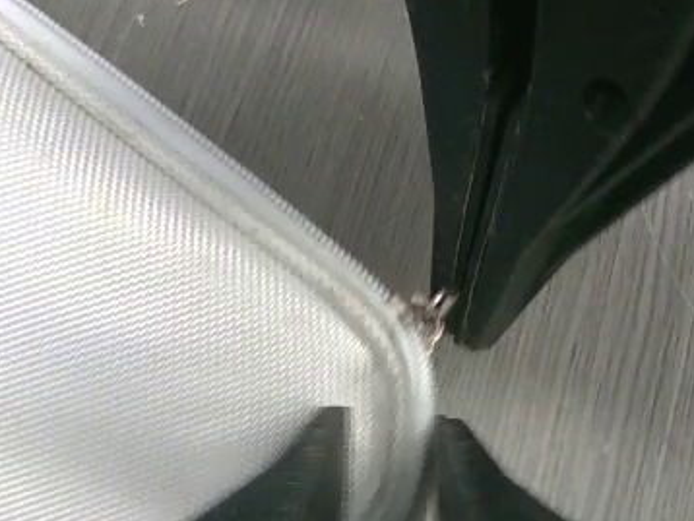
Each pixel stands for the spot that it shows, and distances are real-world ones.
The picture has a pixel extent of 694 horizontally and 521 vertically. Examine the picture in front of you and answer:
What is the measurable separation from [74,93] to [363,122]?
12.3 centimetres

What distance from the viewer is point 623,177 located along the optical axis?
0.145 m

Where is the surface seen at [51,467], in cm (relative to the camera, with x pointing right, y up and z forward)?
(-5.8, -4.1, 14.8)

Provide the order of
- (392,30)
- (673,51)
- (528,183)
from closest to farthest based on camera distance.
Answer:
(673,51) → (528,183) → (392,30)

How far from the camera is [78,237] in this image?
0.158 m

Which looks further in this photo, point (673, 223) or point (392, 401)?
point (673, 223)

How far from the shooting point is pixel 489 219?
144 millimetres

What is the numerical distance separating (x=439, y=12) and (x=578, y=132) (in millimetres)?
27

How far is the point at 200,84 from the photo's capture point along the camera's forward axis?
275 millimetres

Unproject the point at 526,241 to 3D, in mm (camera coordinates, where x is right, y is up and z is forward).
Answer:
(32, 3, 135)

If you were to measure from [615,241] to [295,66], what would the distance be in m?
0.128

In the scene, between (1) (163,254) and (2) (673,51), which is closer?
(2) (673,51)

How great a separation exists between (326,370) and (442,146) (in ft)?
0.157

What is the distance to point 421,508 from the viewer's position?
0.142m

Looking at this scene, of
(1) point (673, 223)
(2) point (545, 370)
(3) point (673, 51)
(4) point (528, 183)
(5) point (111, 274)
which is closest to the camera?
(3) point (673, 51)

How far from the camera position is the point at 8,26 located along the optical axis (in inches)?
6.71

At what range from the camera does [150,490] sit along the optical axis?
0.145 meters

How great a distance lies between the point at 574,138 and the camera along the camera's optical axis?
114 mm

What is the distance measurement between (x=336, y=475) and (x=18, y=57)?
0.374ft

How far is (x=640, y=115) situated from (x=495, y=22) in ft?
0.081

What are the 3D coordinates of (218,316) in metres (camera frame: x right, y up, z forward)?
(-0.025, -0.011, 0.151)

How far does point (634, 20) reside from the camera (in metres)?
0.090
